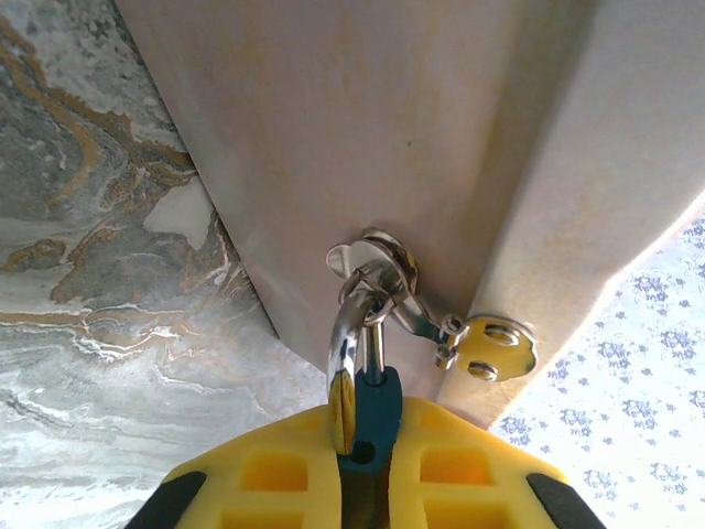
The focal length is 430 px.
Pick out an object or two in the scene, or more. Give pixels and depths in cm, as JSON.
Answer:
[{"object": "padlock", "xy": [377, 417], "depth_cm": 7.4}, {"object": "metal hasp", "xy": [490, 347], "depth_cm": 6.6}]

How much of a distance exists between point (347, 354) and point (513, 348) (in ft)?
0.083

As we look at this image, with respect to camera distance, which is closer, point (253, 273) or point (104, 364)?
point (104, 364)

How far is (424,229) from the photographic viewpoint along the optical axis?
63 millimetres

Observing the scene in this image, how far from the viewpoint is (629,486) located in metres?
0.602

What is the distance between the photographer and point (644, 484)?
0.597 meters

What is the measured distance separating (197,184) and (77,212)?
29mm

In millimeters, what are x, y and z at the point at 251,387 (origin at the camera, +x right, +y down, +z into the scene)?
(-46, 53, 187)

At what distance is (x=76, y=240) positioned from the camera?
86mm

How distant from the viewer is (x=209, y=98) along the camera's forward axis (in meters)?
0.073

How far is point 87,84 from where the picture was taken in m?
0.074

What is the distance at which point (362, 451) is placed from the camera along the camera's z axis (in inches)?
2.77

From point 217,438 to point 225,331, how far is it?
6.3 centimetres

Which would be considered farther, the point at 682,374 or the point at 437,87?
the point at 682,374

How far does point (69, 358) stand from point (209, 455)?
0.179ft

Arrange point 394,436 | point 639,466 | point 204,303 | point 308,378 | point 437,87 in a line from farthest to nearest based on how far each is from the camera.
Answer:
1. point 639,466
2. point 308,378
3. point 204,303
4. point 394,436
5. point 437,87

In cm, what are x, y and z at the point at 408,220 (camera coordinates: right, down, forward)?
(0.7, -0.7, 6.4)

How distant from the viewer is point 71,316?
9.4cm
